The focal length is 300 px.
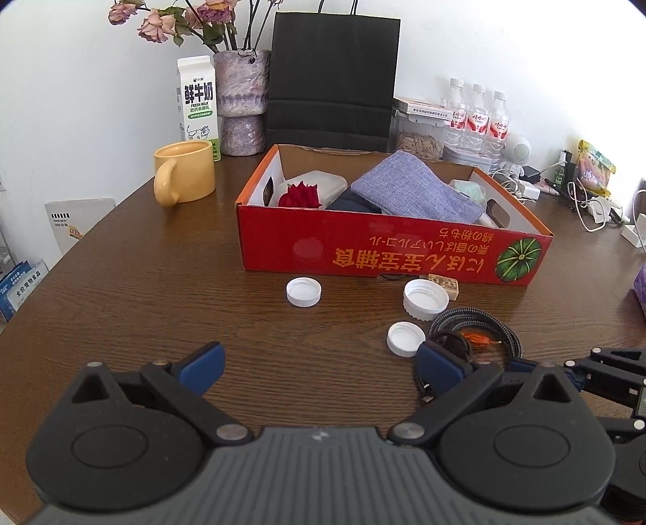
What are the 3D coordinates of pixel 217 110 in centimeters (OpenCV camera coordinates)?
(-22.1, -33.6, 54.6)

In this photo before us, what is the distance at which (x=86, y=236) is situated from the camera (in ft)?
1.09

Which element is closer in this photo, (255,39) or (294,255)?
(294,255)

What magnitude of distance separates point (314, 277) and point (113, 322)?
19.6 centimetres

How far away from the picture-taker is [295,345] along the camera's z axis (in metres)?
0.22

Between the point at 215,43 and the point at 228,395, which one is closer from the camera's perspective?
the point at 228,395

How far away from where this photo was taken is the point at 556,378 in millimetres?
68

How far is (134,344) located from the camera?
207 mm

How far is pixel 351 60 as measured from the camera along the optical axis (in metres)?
0.49

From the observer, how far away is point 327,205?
36.3 cm

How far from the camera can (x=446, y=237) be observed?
259 mm

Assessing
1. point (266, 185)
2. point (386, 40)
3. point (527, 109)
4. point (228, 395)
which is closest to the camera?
point (228, 395)

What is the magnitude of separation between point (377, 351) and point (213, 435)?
181 mm

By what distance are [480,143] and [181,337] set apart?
0.73 metres

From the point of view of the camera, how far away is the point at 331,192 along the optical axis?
37.0 cm

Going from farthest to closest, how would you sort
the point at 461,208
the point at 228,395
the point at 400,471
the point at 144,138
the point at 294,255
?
the point at 144,138 > the point at 461,208 > the point at 294,255 > the point at 228,395 > the point at 400,471

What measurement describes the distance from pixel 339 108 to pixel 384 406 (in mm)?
554

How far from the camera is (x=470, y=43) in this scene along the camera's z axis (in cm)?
50.6

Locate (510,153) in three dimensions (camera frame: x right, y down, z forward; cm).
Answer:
(48.0, -29.4, 61.4)

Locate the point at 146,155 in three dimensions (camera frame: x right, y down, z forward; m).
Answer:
(-0.503, -0.328, 0.719)

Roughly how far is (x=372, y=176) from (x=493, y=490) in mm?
351

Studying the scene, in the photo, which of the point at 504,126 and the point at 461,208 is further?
the point at 504,126

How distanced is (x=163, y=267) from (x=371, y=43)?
0.54 meters
